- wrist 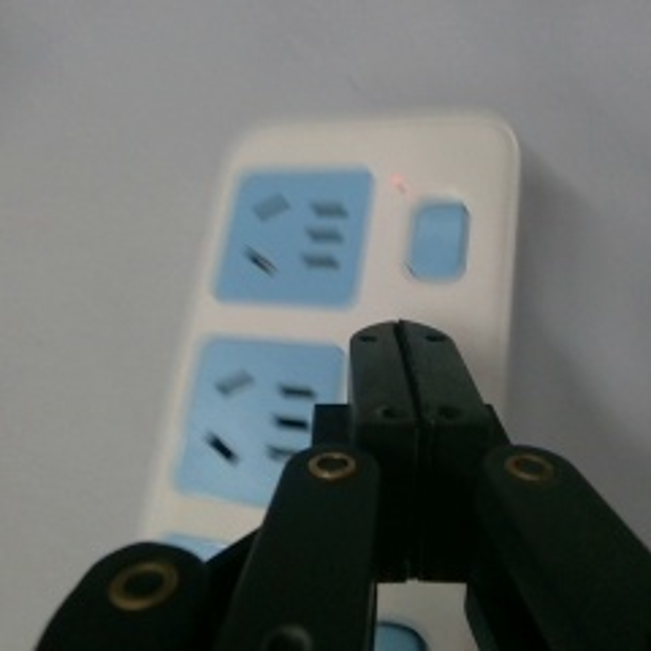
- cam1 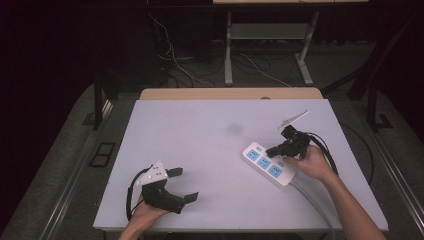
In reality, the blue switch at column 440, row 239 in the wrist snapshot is 1.2 cm wide.
